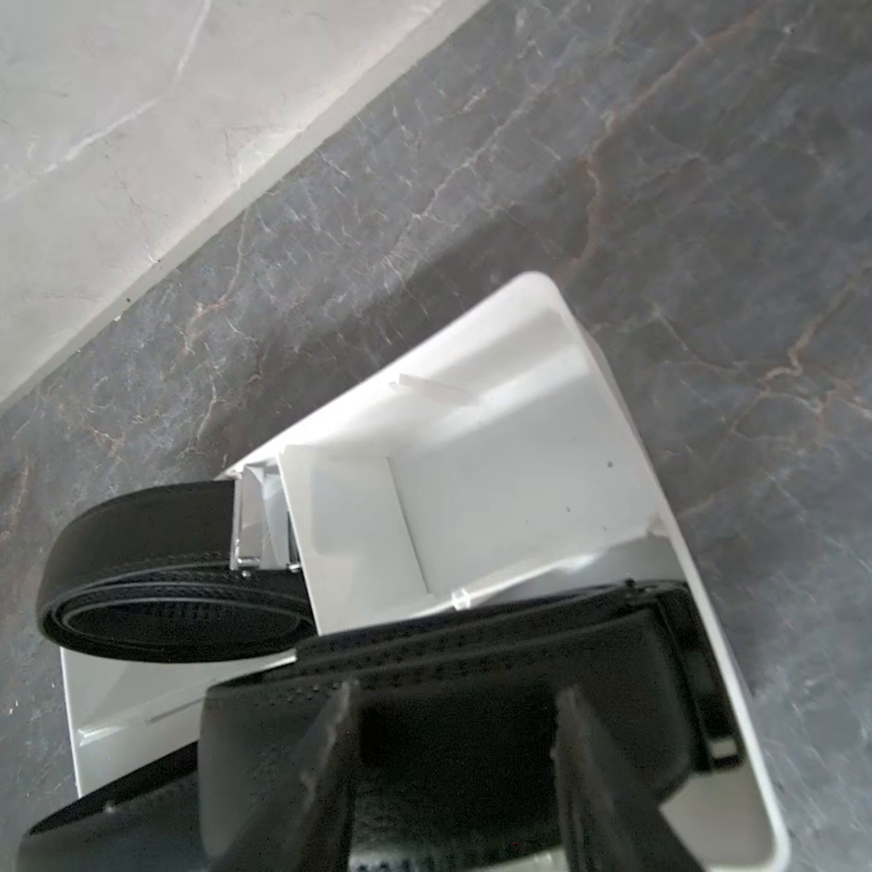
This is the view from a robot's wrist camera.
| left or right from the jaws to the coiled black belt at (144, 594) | left |
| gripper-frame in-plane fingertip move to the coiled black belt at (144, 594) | 13.2 cm left and 5.3 cm down |
